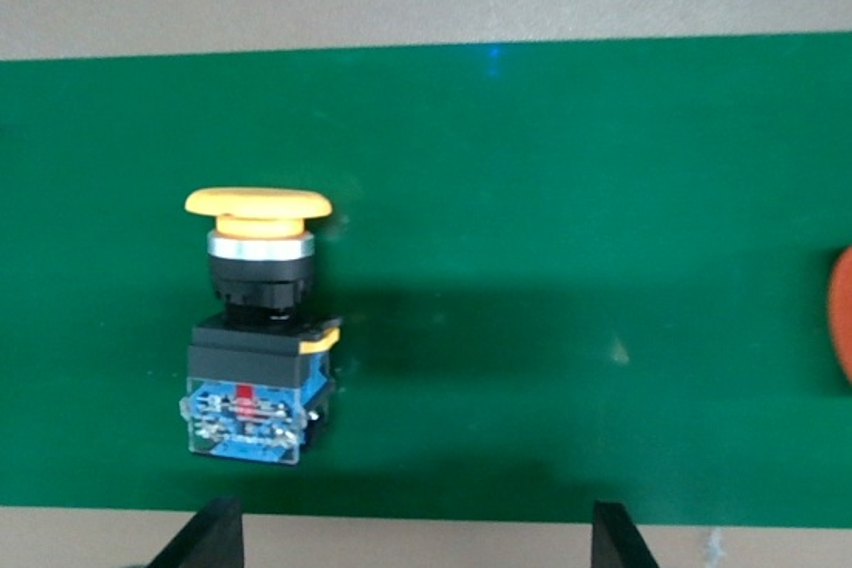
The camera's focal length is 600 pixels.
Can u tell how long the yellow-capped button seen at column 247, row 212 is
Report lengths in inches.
1.5 in
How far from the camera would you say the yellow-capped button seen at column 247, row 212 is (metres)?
0.164 m
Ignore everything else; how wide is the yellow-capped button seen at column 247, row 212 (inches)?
0.6 in
